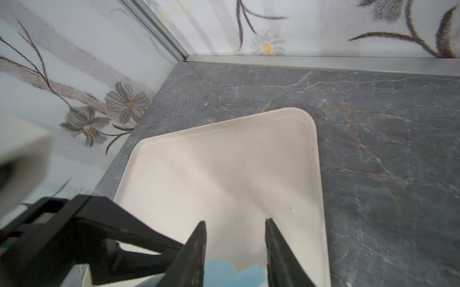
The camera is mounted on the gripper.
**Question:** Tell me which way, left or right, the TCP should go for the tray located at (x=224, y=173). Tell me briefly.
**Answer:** Easy: left.

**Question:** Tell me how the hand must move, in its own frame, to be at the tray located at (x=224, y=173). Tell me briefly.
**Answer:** It's 0.013 m left, 0.060 m down and 0.125 m forward.

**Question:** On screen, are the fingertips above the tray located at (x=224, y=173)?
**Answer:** No.

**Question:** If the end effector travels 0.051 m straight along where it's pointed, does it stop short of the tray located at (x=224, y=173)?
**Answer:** yes

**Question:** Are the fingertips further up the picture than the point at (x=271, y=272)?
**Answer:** Yes.

